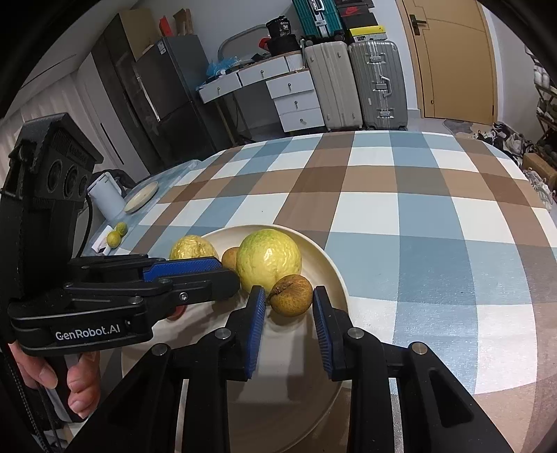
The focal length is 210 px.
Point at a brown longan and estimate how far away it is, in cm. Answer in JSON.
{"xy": [291, 295], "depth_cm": 11.6}
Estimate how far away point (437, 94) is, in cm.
153.8
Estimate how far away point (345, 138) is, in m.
0.357
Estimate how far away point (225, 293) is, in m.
0.118
